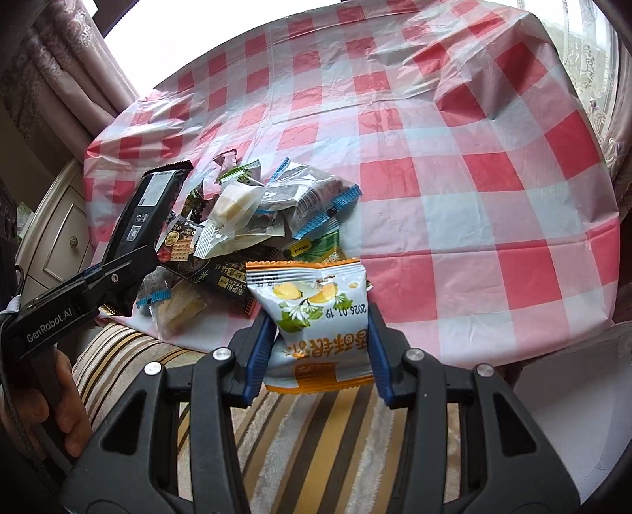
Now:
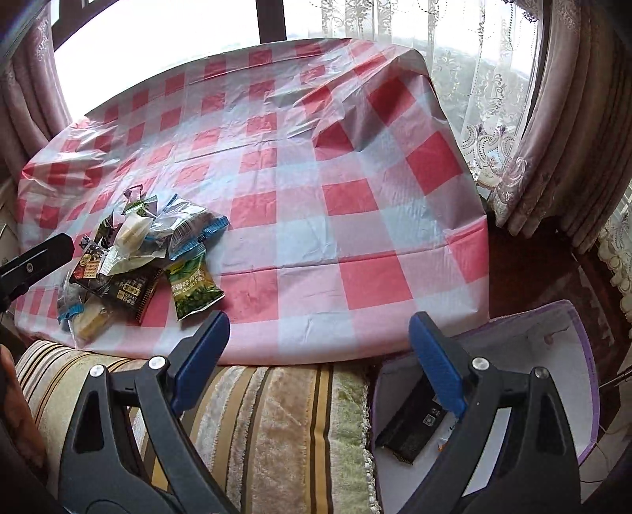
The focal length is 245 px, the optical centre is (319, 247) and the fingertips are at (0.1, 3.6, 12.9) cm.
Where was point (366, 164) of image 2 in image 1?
[502, 135]
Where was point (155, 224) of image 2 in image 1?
[267, 194]
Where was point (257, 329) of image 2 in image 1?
[414, 332]
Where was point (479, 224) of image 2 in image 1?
[613, 221]
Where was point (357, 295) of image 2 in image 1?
[516, 292]
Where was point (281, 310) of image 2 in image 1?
[439, 308]
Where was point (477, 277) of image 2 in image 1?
[611, 280]
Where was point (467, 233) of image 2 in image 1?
[603, 229]
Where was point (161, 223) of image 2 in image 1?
[274, 193]
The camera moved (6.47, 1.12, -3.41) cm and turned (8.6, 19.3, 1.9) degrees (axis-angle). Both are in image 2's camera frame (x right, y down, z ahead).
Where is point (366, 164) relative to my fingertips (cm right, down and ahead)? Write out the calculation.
Same point in image 1: (502, 135)
Lens distortion: too large to triangulate
Estimated depth ~ 31.2 cm
Right of the camera ~ 6.4 cm
Down from the camera ~ -11.1 cm
Offset = (right, down, depth) - fingertips = (6.4, -11.1, 31.2) - (0.1, 3.6, 12.9) = (6.3, -14.7, 18.3) cm
Between the fingers? no
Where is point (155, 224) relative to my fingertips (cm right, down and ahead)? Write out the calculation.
Same point in image 1: (267, 194)
Lens distortion: too large to triangulate
Estimated depth ~ 23.1 cm
Right of the camera ~ -18.5 cm
Down from the camera ~ -2.5 cm
Offset = (right, down, depth) - fingertips = (-18.5, -2.5, 23.1) - (0.1, 3.6, 12.9) = (-18.6, -6.1, 10.2) cm
Between the fingers? no
